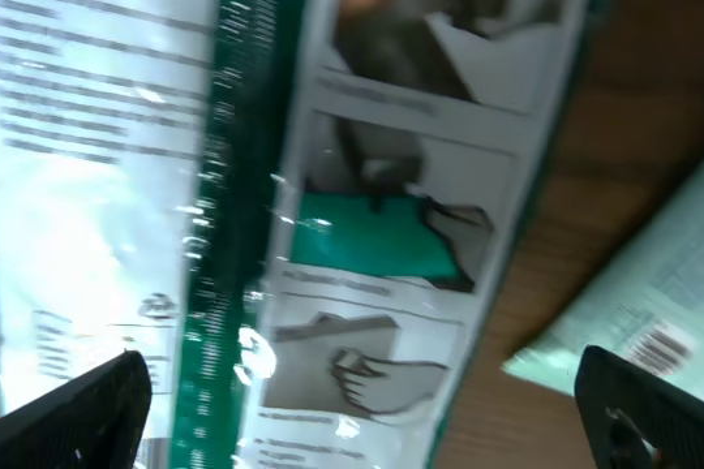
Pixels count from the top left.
Getting the TCP in line with the pale green packet at pixel (674,308) takes ninety millimetres to the right and two millimetres up.
From the end effector fingertips to the barcode at pixel (662,351) it is ninety-four millimetres.
The range from the camera to the pale green packet at pixel (674,308) is one hundred nineteen millimetres.
